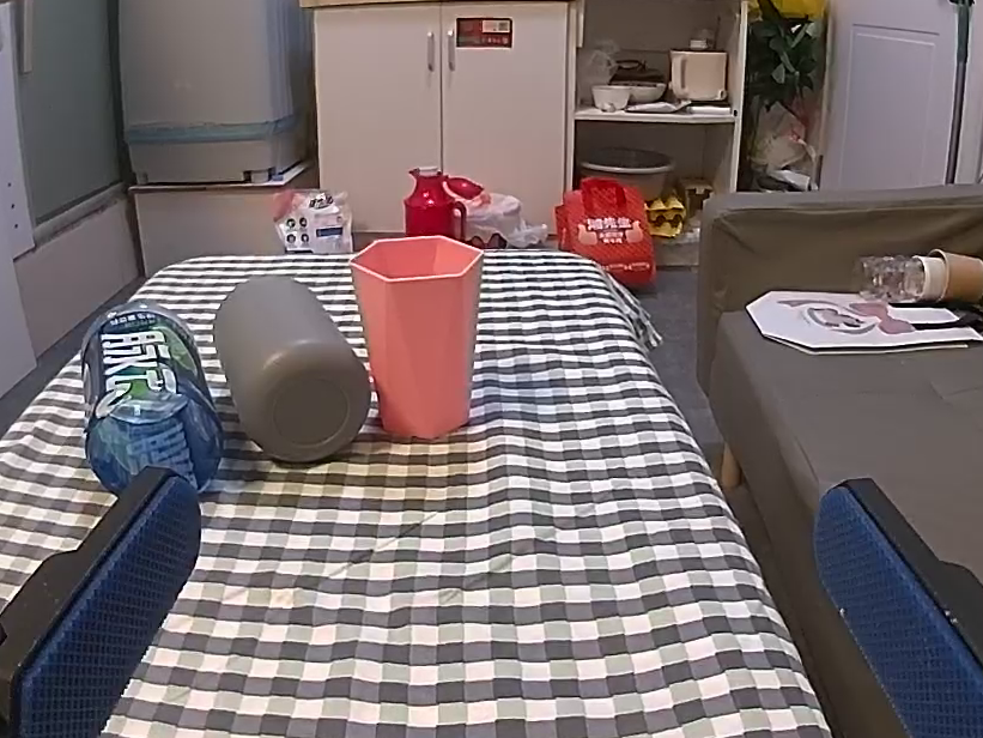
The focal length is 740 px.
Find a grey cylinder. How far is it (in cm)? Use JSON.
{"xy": [296, 380], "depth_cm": 34.6}
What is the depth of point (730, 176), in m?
2.11
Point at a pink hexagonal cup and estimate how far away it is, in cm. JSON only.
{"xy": [416, 288], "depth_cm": 35.6}
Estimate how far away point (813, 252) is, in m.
1.09
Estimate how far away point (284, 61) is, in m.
1.96
